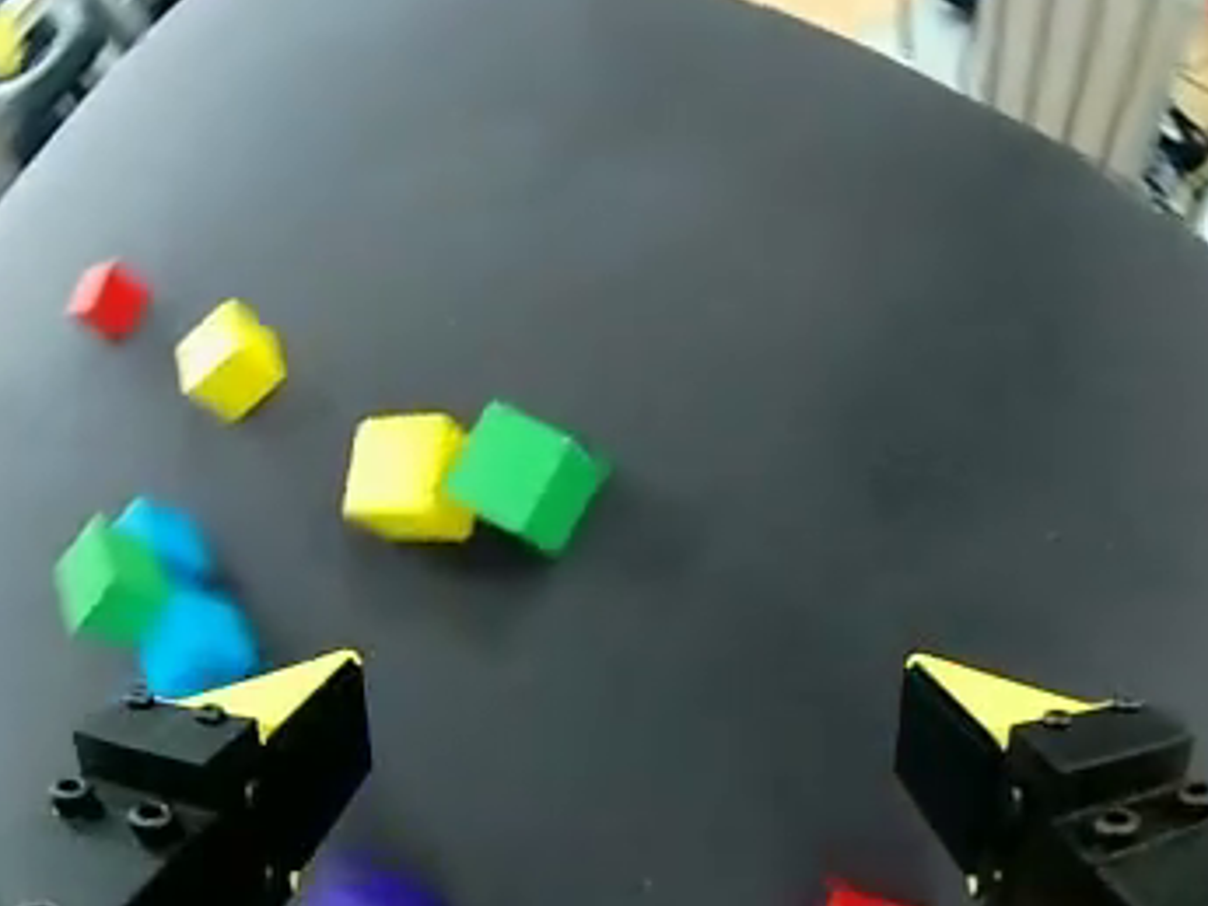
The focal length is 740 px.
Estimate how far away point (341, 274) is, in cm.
30.0
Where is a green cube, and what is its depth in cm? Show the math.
Position in the image: (519, 477)
Edges: (467, 444), (583, 510)
Span in pixels = √((583 − 467)² + (510 − 444)²) = 133 px
Physical span ≈ 3.8 cm
Distance = focal length × physical span / span in pixels = 740 × 3.8 / 133 = 21.1 cm
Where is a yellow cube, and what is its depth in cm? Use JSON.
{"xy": [232, 355], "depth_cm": 25.9}
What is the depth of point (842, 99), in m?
0.265
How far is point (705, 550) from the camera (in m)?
0.207
